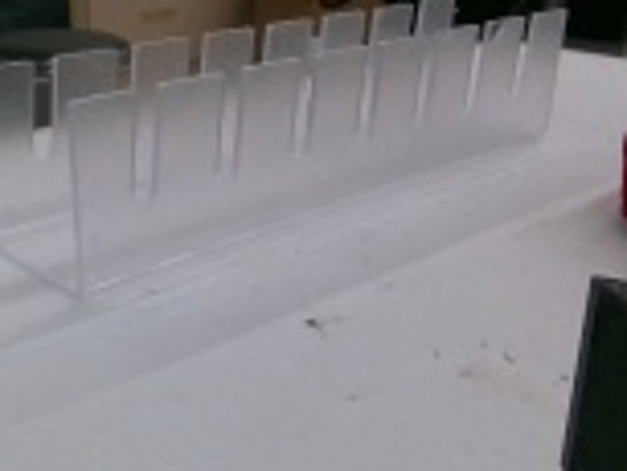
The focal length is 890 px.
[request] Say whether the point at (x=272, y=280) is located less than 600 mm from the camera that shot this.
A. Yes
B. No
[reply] A
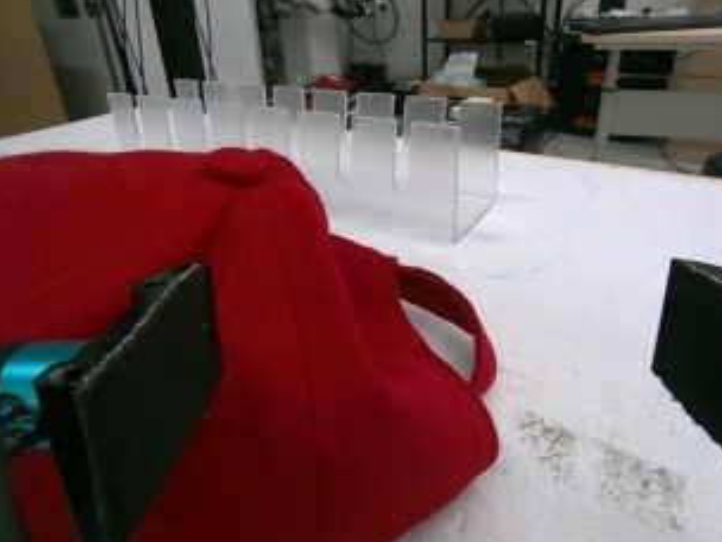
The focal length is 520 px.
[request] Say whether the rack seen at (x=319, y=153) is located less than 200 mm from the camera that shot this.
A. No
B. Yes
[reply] A
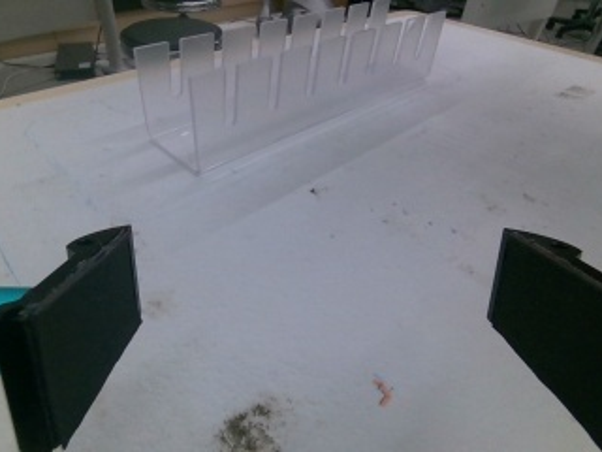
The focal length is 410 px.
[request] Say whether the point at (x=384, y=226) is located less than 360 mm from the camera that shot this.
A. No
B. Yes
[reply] B
